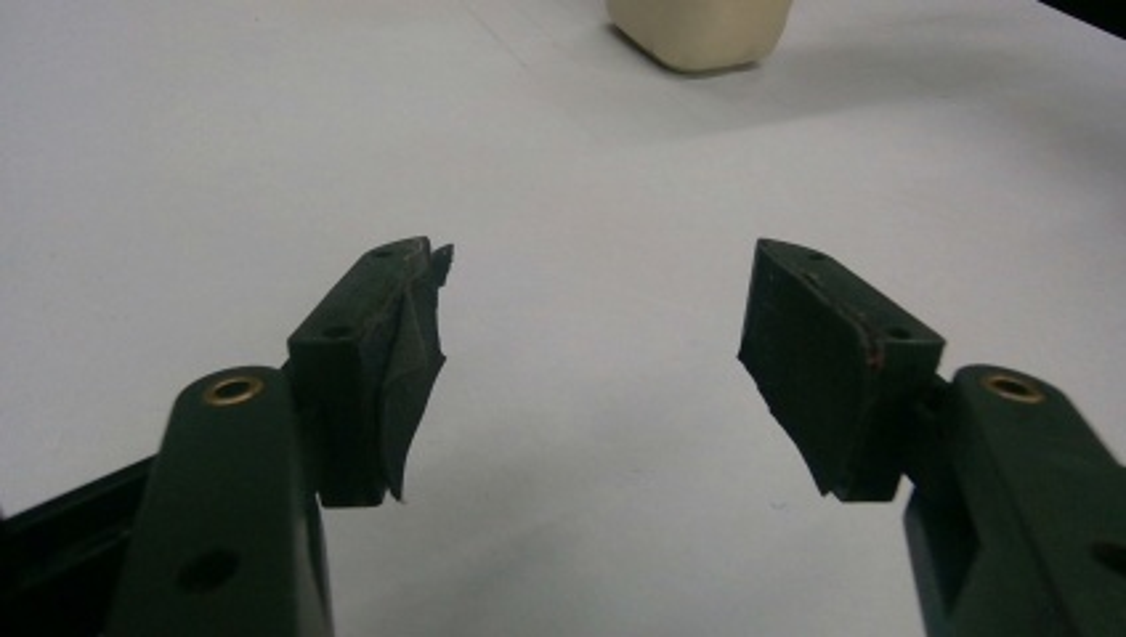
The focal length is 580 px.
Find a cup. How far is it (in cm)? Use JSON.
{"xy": [697, 30], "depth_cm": 28.5}
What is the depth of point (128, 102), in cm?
21.9
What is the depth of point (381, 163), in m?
0.22
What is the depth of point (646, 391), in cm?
16.8
